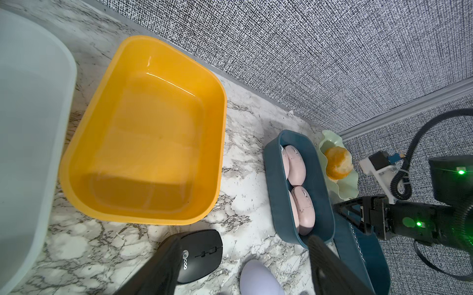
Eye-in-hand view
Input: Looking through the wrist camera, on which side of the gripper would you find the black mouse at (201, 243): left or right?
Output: Left
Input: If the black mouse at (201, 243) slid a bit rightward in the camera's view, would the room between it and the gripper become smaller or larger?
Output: Smaller
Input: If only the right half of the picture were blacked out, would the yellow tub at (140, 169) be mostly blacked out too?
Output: No
